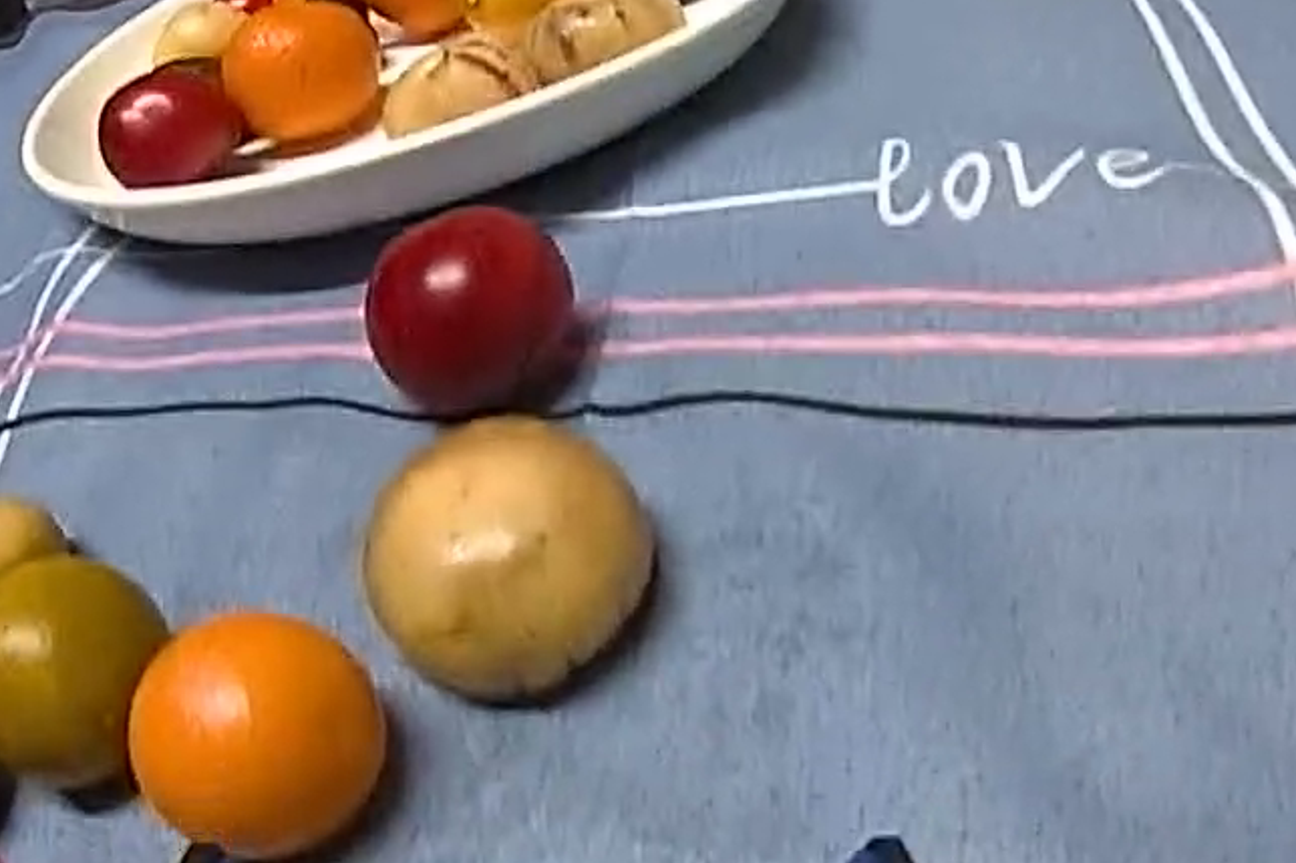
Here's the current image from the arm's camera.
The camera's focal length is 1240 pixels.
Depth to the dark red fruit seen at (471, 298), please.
Around 22.9 centimeters.
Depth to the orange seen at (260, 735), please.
Around 16.7 centimeters.
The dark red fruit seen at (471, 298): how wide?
Around 4.1 centimeters.
